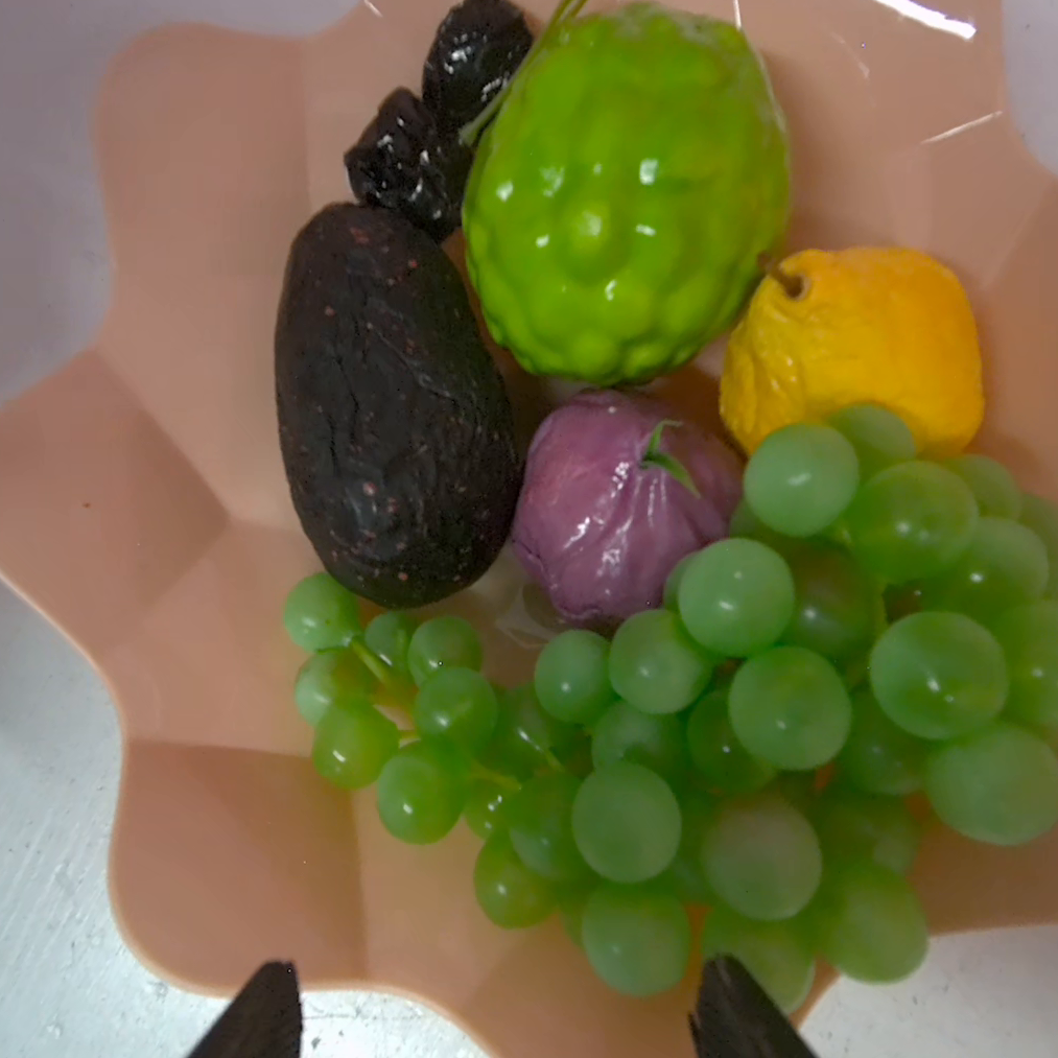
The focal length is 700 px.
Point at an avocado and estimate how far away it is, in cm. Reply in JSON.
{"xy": [402, 454], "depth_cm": 14.7}
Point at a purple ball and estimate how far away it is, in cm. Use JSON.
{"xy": [611, 519], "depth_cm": 14.6}
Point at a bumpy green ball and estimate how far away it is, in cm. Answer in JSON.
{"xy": [625, 215], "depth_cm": 13.0}
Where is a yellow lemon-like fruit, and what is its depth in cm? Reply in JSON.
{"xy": [868, 336], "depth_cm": 13.1}
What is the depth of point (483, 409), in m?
0.155
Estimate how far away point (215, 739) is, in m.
0.161
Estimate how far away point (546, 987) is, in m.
0.144
